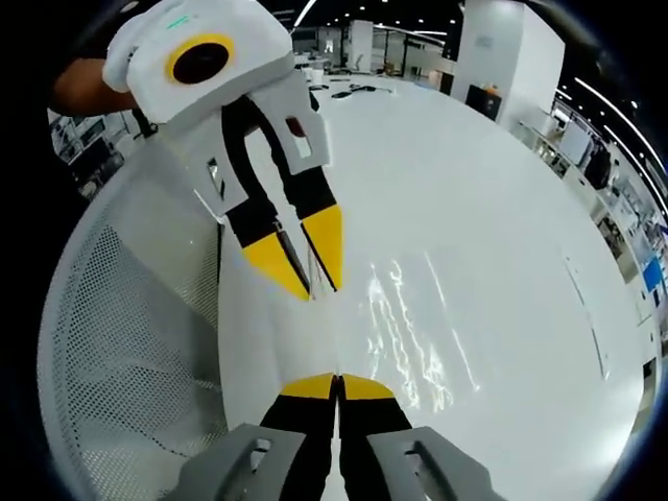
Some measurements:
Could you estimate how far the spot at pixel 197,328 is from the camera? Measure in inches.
7.7 inches

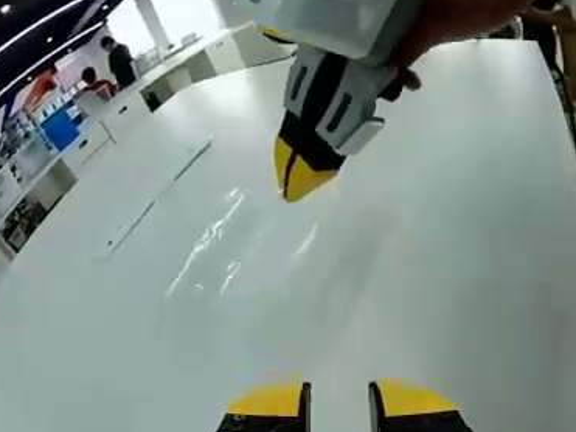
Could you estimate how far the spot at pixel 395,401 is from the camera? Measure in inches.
3.3 inches

